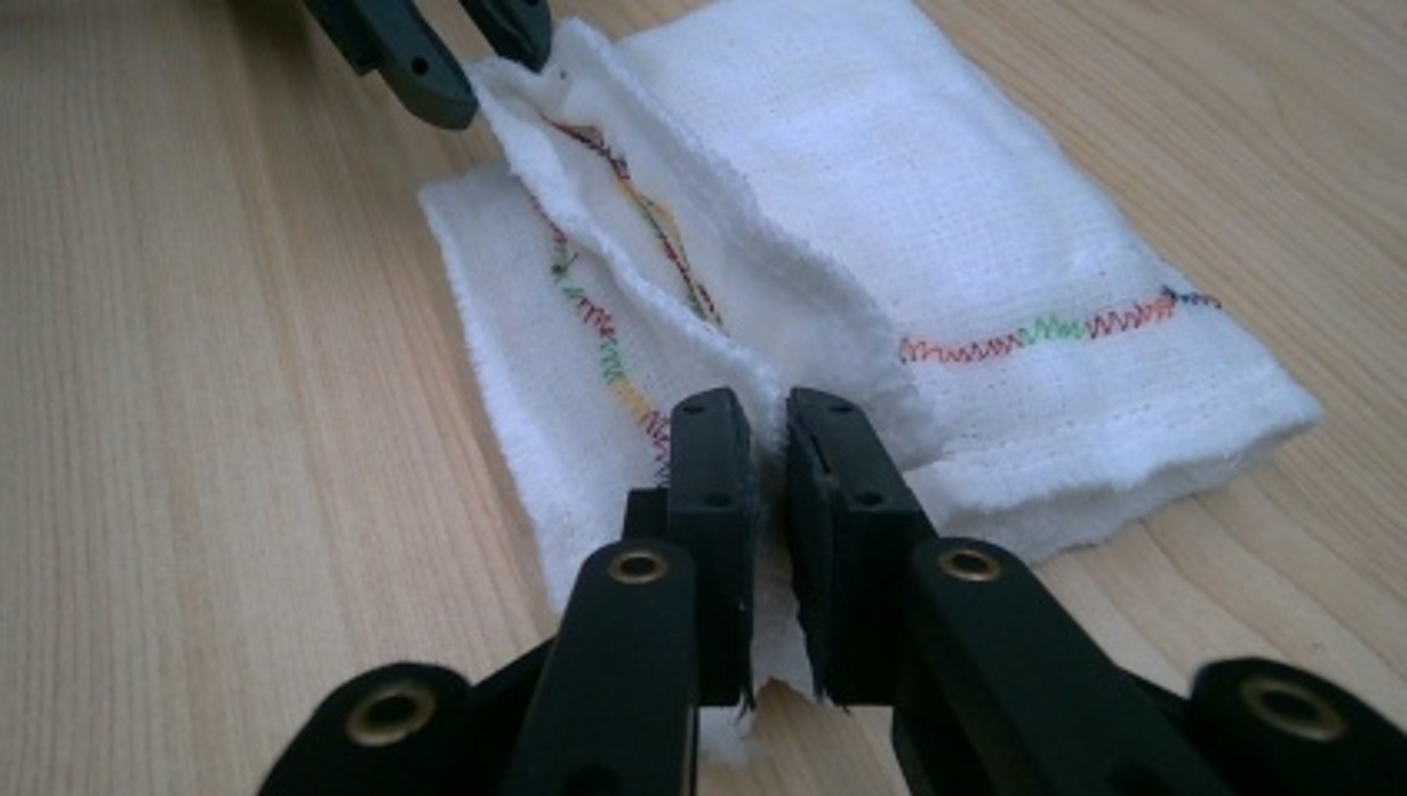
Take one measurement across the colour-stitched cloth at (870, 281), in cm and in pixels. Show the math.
Physical span ≈ 14.4 cm
Endpoints: (462, 324), (1155, 252)
Apparent span = √((1155 - 462)² + (324 - 252)²) = 697 px
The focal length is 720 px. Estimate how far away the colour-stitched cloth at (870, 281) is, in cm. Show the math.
Distance = focal length · physical span / apparent span = 720 · 14.4 / 697 = 14.9 cm
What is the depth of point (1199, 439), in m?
0.126
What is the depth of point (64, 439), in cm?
15.1
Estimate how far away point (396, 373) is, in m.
0.159
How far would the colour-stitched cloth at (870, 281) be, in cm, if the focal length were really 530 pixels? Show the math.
Distance = focal length · physical span / apparent span = 530 · 14.4 / 697 = 10.9 cm
